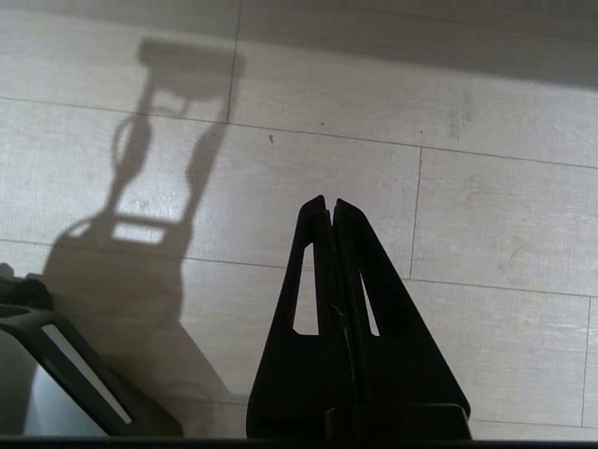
### Give me the depth of the spot at pixel column 392, row 233. A rough figure will do.
Somewhere near 60 cm.

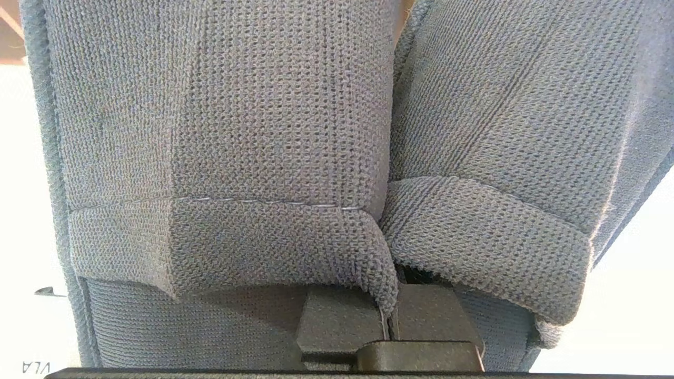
### Give me the depth of the spot at pixel column 39, row 340. A rough figure will do.
Somewhere near 39 cm.

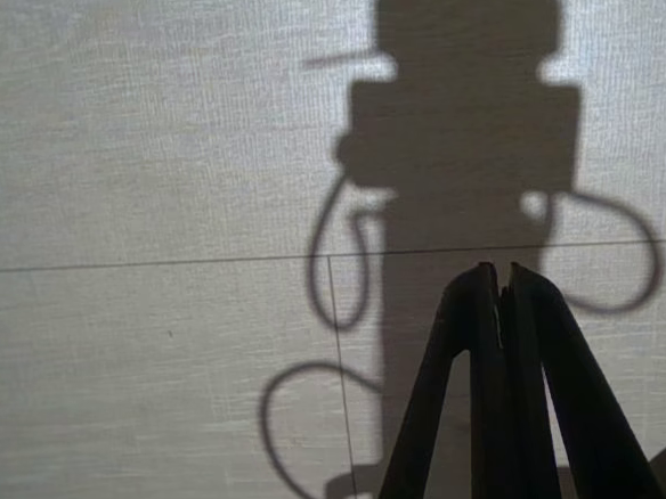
### Give me the depth of the spot at pixel column 199, row 170. A rough figure will do.
Somewhere near 45 cm.

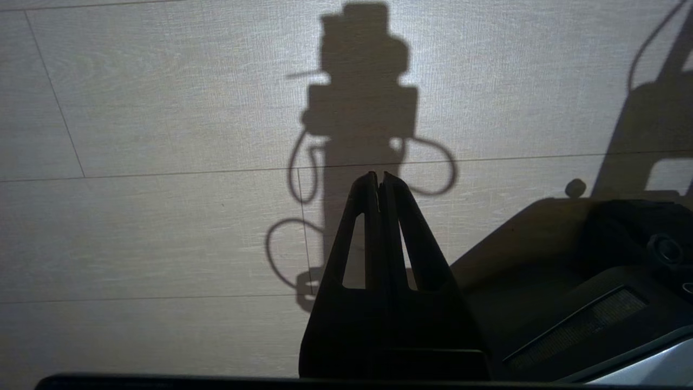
### Give me the depth of the spot at pixel column 71, row 309. A rough figure will do.
Somewhere near 55 cm.

